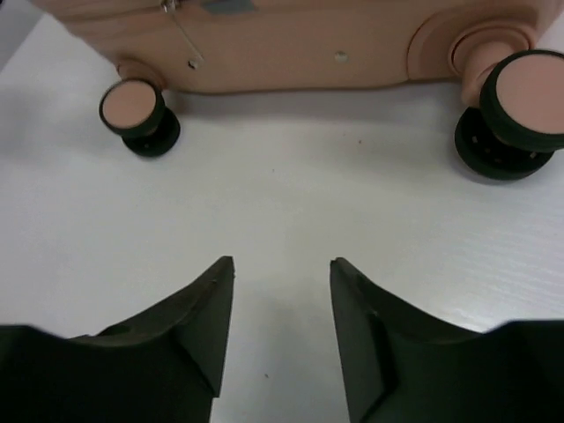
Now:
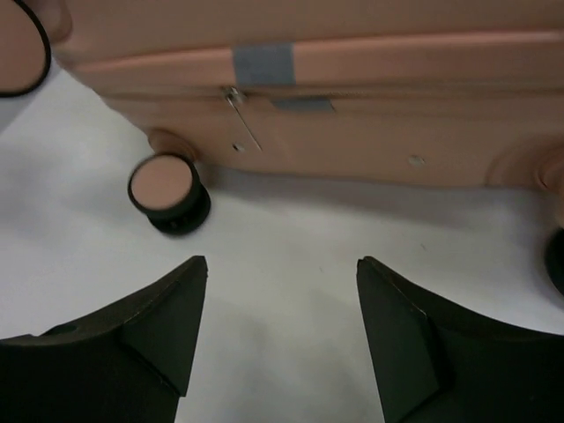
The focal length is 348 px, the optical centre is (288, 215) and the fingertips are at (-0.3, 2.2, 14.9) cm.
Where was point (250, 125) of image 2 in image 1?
[190, 36]
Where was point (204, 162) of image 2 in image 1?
[171, 90]
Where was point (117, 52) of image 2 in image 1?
out of view
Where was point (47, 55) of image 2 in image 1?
out of view
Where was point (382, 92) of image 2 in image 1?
out of view
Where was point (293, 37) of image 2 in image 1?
out of view
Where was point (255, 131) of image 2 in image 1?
[200, 43]
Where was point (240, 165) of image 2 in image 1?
[198, 85]
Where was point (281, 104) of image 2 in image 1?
[210, 7]
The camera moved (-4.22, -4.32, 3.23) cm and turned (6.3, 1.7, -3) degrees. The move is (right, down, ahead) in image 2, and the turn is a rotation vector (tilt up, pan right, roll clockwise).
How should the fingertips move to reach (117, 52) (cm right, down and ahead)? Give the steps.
In image 1: out of view, so can't triangulate
Estimated depth ~ 19.2 cm
Right of the camera ~ -9.6 cm
Down from the camera ~ -9.1 cm
From the fingertips = (right, down, depth) - fingertips = (-9.6, -9.1, 19.2) - (-0.3, 2.2, 14.9) = (-9.3, -11.3, 4.3) cm
Would closing now pinch that exact spot? no
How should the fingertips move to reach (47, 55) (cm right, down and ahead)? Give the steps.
In image 1: out of view, so can't triangulate
Estimated depth ~ 20.2 cm
Right of the camera ~ -14.2 cm
Down from the camera ~ -9.5 cm
From the fingertips = (right, down, depth) - fingertips = (-14.2, -9.5, 20.2) - (-0.3, 2.2, 14.9) = (-13.9, -11.7, 5.3) cm
Would closing now pinch that exact spot? no
